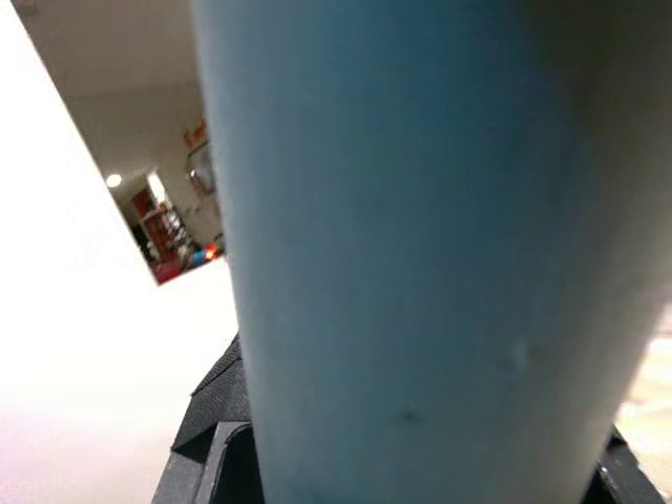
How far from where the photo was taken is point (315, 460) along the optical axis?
62 mm

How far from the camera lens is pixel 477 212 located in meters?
0.046

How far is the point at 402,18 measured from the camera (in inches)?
1.68

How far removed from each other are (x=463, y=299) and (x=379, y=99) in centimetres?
2.4

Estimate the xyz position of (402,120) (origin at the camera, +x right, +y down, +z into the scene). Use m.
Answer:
(0.007, -0.013, 0.045)

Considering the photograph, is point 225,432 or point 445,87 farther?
point 225,432

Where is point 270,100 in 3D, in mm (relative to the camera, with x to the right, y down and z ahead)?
(-8, -17, 48)

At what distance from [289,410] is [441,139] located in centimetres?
4.3

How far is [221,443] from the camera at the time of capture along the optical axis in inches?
2.56

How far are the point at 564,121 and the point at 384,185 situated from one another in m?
0.020

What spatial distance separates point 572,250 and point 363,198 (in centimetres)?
2.5

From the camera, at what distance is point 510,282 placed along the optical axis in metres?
0.048

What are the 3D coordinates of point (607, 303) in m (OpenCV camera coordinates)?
(0.034, 0.007, 0.053)

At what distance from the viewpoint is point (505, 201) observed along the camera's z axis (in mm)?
46

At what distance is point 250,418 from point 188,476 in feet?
0.038

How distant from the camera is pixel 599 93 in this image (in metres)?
0.045

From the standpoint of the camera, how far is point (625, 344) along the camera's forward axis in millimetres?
59

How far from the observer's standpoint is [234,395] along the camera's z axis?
0.071 meters

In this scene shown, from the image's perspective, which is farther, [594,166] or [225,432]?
[225,432]

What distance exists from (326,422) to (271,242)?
0.026 metres
